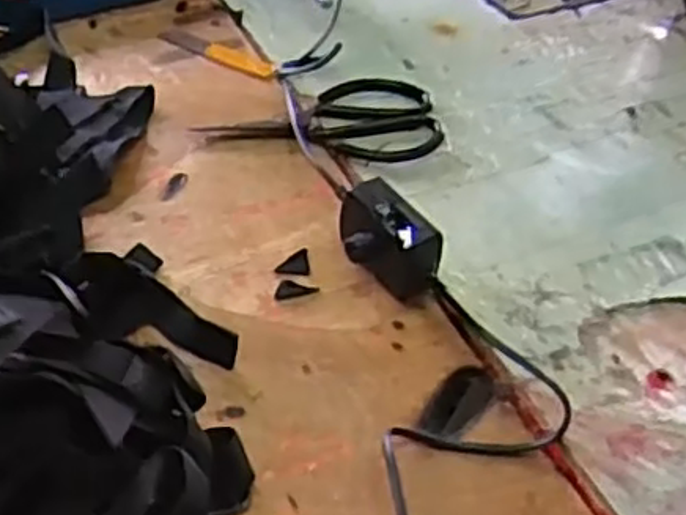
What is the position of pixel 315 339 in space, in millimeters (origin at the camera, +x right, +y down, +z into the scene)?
(-18, 51, 591)

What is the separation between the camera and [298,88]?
748mm

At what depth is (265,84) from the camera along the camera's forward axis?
0.752 metres

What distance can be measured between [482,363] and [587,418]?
67 mm

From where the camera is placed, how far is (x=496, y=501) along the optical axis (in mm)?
522

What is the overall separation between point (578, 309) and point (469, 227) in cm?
9.0

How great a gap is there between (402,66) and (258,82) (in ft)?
0.375

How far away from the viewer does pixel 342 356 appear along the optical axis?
0.583 meters

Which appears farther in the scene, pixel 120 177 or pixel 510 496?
pixel 120 177

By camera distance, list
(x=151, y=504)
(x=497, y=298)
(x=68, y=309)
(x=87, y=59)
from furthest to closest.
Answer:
1. (x=87, y=59)
2. (x=497, y=298)
3. (x=68, y=309)
4. (x=151, y=504)

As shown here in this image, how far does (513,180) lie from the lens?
2.260ft

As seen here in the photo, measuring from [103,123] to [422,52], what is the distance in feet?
0.863

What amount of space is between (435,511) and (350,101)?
34.0 centimetres

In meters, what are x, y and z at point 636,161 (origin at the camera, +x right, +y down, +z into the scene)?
(0.199, -0.065, 0.711)

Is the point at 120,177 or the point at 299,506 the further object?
the point at 120,177

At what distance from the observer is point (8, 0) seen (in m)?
0.763

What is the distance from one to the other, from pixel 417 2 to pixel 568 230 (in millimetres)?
286

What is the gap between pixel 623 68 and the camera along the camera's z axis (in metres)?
0.793

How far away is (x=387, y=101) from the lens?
737 mm

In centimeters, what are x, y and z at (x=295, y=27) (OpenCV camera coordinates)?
(-4.2, -18.9, 81.0)

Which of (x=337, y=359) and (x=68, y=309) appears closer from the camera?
(x=68, y=309)

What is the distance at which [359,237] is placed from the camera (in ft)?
2.023

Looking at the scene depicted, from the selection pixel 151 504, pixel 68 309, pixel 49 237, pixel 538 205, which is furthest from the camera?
pixel 538 205
